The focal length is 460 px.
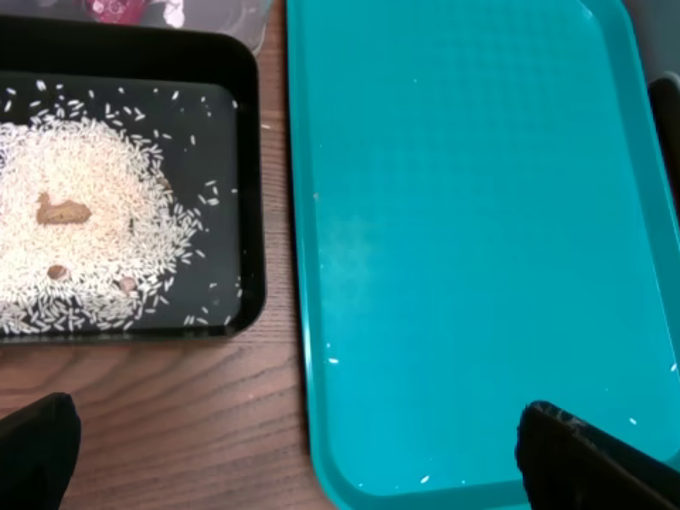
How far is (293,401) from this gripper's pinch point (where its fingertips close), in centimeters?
19.5

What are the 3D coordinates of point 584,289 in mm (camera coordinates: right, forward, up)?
(180, 355, -26)

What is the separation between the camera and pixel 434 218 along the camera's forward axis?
333 millimetres

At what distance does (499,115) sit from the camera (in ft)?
1.213

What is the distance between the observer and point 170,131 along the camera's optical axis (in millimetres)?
293

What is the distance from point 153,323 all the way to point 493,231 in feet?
0.795

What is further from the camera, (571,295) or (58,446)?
(571,295)

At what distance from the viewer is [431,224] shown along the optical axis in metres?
0.331

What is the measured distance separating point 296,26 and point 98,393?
0.279 metres

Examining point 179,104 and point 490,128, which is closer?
point 179,104

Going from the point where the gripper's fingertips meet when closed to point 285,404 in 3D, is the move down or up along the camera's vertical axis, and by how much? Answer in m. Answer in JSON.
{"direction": "down", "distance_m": 0.057}

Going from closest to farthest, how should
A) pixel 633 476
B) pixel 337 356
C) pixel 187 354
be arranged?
pixel 633 476
pixel 187 354
pixel 337 356

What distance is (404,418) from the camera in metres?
0.295

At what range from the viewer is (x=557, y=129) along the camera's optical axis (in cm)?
38.3

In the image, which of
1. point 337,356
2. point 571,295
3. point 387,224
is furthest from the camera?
point 571,295

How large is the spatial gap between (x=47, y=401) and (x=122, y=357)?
7.61 inches

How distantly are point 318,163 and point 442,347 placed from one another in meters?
0.150

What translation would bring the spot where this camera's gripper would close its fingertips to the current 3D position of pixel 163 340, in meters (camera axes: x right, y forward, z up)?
(-0.092, 0.162, -0.015)

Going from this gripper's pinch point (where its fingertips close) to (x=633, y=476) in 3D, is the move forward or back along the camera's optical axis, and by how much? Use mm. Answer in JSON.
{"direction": "back", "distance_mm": 27}

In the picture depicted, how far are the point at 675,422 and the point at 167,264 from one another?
0.374 metres

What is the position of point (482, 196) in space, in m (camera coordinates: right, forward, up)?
(0.104, 0.348, 0.043)

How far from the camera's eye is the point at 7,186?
0.254 meters

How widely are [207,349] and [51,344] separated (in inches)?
3.42

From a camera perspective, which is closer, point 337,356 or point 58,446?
point 58,446

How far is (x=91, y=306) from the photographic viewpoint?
256 mm

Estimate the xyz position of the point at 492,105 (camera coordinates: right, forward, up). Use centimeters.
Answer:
(11.8, 37.0, 11.7)

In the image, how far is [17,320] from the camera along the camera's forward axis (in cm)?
24.3
